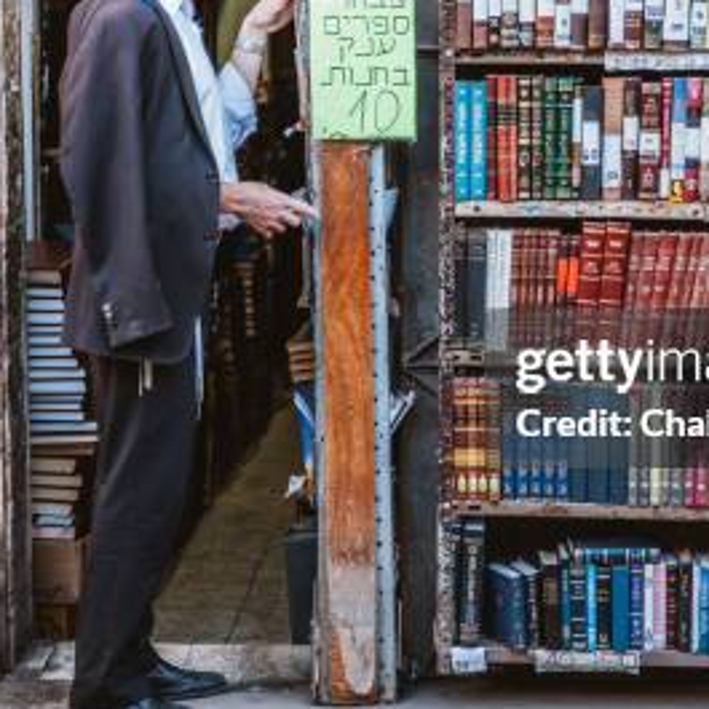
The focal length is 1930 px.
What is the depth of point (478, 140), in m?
4.79
